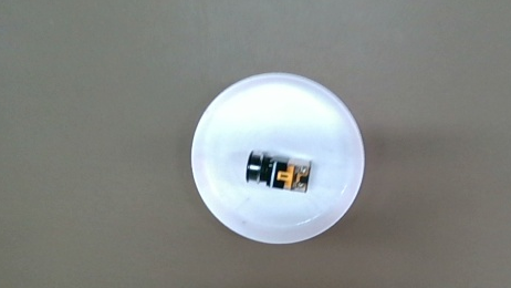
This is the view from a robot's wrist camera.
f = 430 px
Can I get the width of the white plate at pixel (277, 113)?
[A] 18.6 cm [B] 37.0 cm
[A]
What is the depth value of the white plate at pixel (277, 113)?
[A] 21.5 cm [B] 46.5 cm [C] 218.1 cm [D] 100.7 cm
[B]
